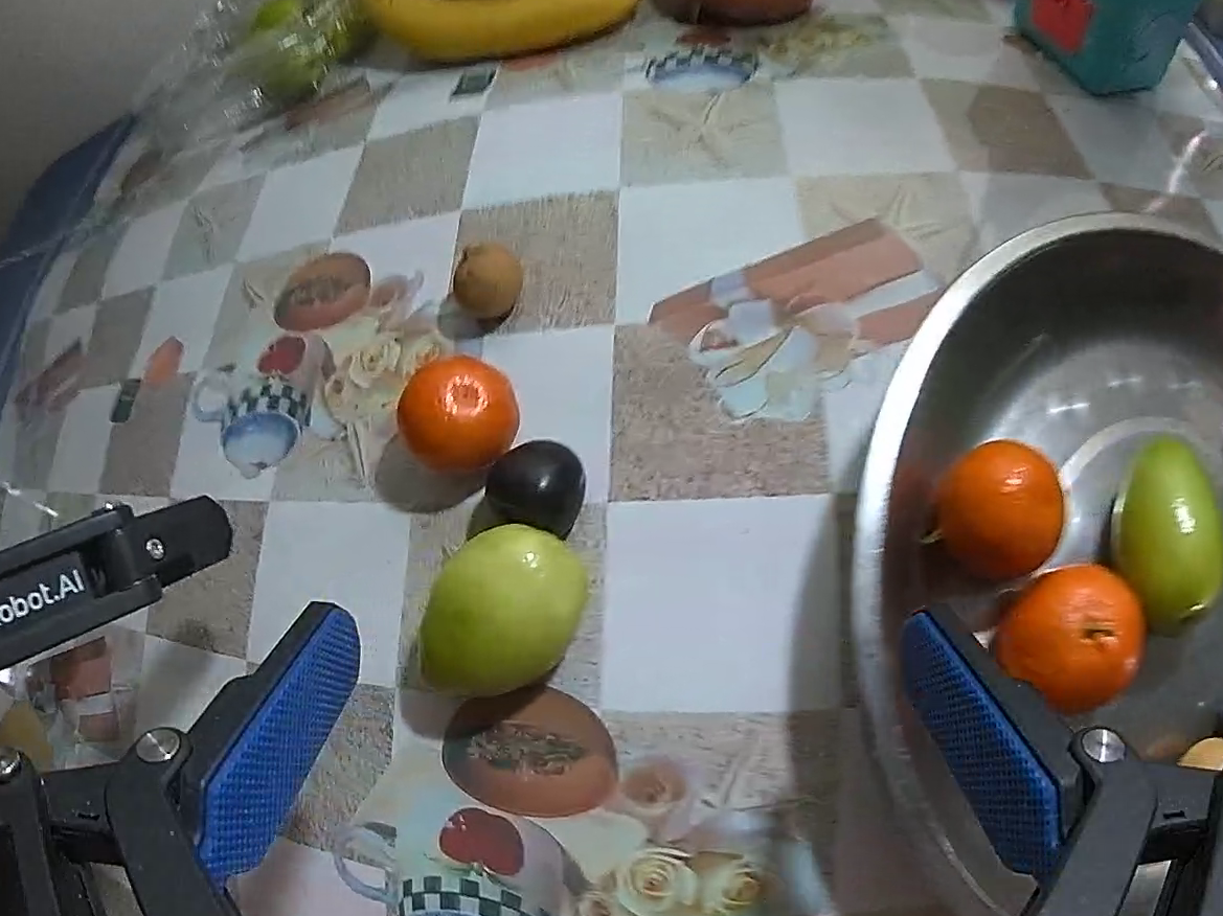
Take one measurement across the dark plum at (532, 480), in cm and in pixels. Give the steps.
Actual span ≈ 2.8 cm
Endpoints: (492, 467), (584, 498)
Span in the image = √((584 − 492)² + (498 − 467)²) = 97 px
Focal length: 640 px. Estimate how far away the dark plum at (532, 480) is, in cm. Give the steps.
Depth = focal length × actual span ÷ span in the image = 640 × 2.8 ÷ 97 = 18.5 cm
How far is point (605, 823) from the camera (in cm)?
15.5
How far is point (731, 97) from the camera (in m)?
0.25
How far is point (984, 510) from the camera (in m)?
0.14
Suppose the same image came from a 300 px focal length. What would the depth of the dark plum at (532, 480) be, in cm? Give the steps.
Depth = focal length × actual span ÷ span in the image = 300 × 2.8 ÷ 97 = 8.7 cm
